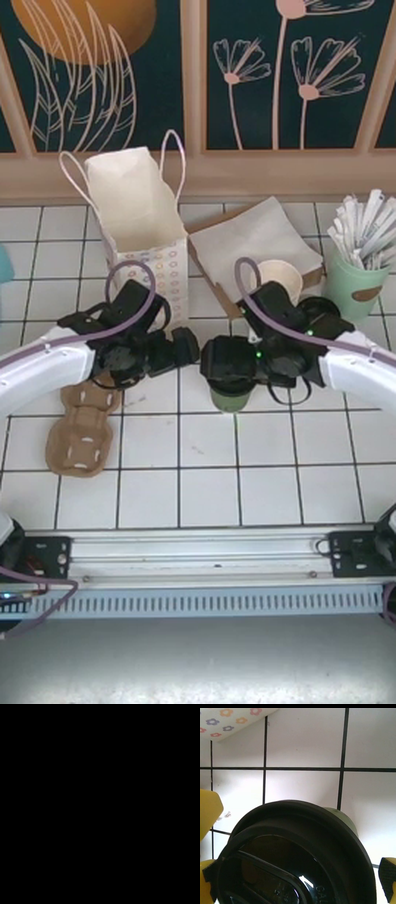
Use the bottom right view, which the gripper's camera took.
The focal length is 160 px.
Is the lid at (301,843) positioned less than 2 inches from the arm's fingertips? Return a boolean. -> True
